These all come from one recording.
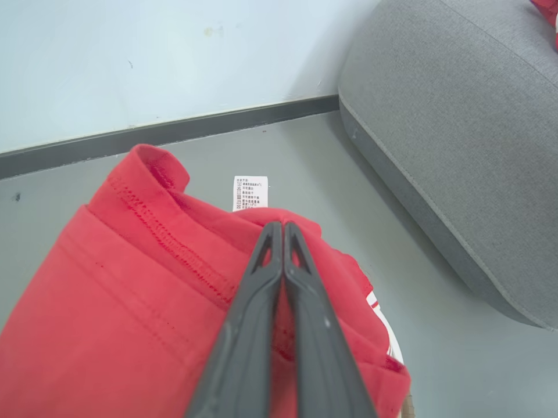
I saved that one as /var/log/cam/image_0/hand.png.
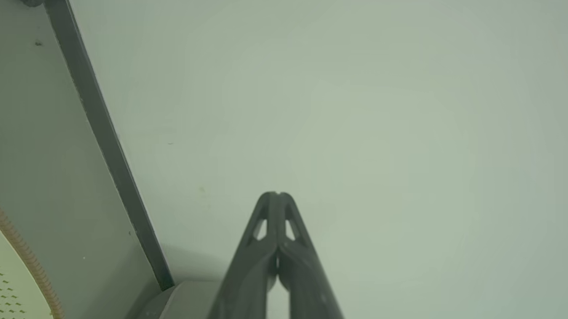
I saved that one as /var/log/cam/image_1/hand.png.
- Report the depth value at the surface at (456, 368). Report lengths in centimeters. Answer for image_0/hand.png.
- 43.4 centimeters
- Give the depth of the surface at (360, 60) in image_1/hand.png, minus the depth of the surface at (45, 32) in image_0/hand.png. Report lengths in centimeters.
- 20.7 centimeters
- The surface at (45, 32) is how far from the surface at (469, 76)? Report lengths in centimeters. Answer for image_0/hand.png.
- 55.7 centimeters
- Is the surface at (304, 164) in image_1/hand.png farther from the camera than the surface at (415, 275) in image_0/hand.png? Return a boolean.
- true
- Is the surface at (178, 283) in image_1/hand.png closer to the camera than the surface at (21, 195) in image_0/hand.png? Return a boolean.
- false
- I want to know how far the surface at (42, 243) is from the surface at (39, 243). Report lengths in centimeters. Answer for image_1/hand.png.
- 0.8 centimeters
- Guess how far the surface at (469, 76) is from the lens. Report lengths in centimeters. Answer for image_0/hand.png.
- 36.2 centimeters
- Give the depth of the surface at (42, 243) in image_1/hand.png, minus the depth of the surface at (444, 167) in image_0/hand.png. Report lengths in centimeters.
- 8.9 centimeters
